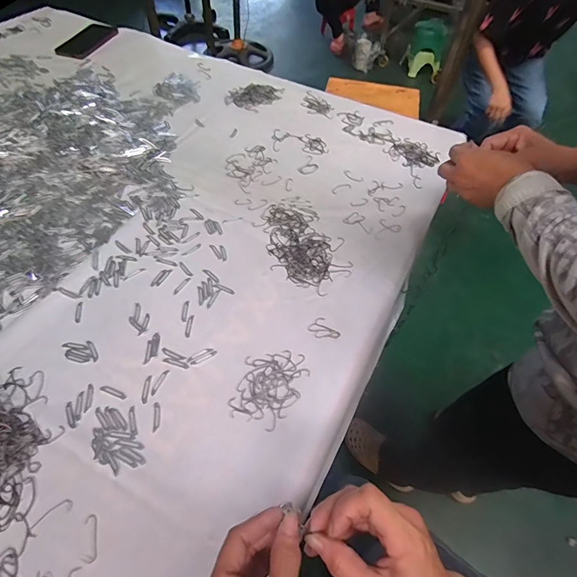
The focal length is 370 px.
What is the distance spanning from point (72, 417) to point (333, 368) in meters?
0.301

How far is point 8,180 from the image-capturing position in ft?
2.058

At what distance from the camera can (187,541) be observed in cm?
35.4

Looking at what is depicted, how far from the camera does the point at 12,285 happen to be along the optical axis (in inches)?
20.36

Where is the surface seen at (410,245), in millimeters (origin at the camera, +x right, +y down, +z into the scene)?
(193, -68, 595)

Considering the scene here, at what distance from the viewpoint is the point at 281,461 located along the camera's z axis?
400mm

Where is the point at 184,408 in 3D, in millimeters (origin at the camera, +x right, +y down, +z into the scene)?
(-119, 137, 430)

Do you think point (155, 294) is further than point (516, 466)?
No

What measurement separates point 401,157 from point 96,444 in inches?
26.79

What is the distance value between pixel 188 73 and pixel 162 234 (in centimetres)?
51.1

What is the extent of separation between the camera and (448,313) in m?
1.457

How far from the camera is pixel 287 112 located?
2.629 ft

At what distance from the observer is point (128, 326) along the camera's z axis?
490 millimetres

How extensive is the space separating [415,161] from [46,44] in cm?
95.4

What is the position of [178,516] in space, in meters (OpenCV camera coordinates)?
(-0.107, 0.223, 0.366)

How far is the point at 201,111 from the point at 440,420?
1.140 meters

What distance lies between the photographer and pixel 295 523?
265mm

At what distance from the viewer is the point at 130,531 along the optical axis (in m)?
0.355

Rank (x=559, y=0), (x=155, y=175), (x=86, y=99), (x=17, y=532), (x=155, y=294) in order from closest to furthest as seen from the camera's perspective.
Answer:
(x=17, y=532) → (x=155, y=294) → (x=155, y=175) → (x=86, y=99) → (x=559, y=0)

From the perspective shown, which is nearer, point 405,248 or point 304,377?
point 304,377

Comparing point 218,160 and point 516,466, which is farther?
point 516,466

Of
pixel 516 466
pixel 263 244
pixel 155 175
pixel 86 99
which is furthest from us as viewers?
pixel 516 466

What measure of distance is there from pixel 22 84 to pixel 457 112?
1.710 m
